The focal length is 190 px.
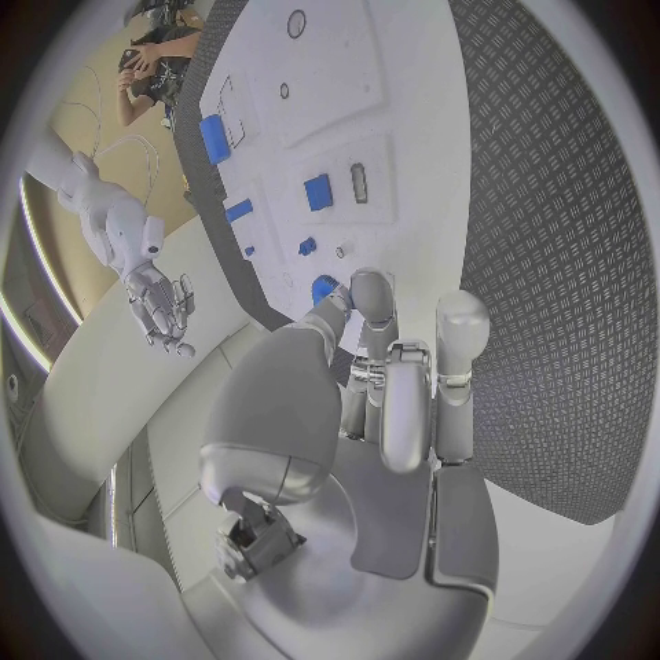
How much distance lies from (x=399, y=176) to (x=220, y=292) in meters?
1.579

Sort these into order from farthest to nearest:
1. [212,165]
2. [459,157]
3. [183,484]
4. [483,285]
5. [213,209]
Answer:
[183,484] → [213,209] → [212,165] → [483,285] → [459,157]

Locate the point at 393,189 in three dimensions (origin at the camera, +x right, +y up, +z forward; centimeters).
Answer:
(4.3, 8.1, 11.4)

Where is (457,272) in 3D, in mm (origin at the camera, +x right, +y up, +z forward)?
(91, 35, 118)

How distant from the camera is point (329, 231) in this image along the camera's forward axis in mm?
181

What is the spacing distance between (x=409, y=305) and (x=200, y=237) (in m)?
1.491

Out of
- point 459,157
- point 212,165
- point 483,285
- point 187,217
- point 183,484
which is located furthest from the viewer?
point 187,217

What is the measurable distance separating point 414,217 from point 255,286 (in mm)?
430

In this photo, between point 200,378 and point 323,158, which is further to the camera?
point 200,378

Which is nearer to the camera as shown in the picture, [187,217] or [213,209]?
[213,209]

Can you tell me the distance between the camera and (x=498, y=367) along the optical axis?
0.427 feet

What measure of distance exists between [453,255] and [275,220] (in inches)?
8.50

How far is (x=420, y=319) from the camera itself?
0.165 metres

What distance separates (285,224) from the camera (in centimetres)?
22.2

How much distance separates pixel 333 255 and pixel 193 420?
1511 mm

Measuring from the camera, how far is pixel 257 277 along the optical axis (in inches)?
14.83

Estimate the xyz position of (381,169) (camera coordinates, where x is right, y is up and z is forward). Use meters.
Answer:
(0.033, 0.090, 0.109)

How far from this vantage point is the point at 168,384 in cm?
114.2

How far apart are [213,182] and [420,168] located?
16.47 inches

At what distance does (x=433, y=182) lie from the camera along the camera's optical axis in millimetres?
95

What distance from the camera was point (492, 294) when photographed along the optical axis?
0.109 meters

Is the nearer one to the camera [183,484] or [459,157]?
[459,157]

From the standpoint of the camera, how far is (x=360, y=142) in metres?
0.105
